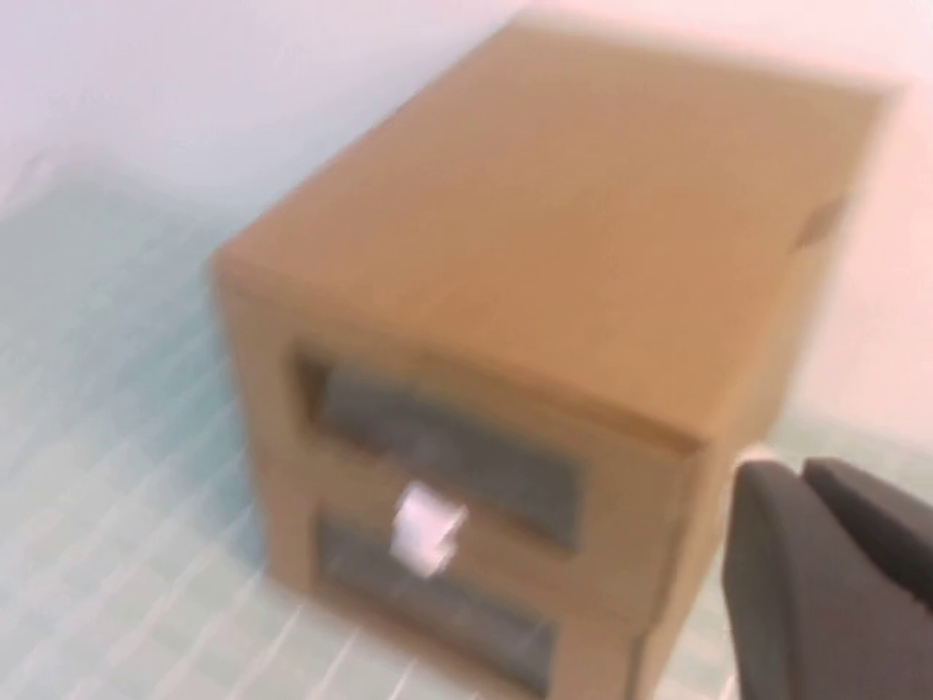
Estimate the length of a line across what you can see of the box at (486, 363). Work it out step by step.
Physical size: about 47.2 cm
Edges: (392, 635), (603, 29)
Apparent size = sqrt((603 - 392)^2 + (635 - 29)^2) = 642 px
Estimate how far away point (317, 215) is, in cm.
51.8
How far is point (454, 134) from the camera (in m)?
0.586
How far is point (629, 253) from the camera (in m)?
0.479
